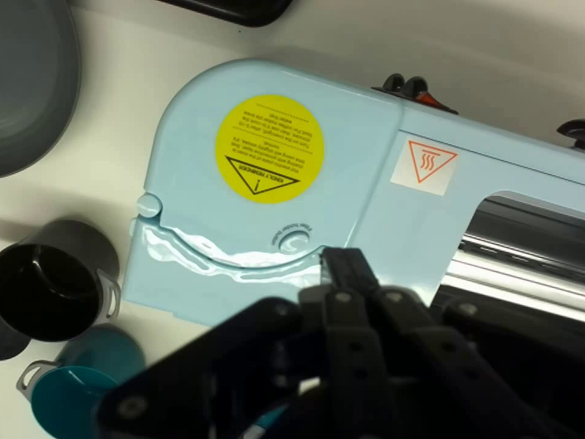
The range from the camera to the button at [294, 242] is 28.0 cm.
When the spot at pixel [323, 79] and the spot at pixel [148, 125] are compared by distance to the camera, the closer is the spot at pixel [323, 79].
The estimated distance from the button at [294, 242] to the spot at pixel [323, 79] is 9.8 cm.
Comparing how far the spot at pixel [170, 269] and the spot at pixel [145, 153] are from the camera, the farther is the spot at pixel [145, 153].
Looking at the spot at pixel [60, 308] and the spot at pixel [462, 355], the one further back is the spot at pixel [60, 308].
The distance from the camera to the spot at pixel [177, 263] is 28.7 cm.
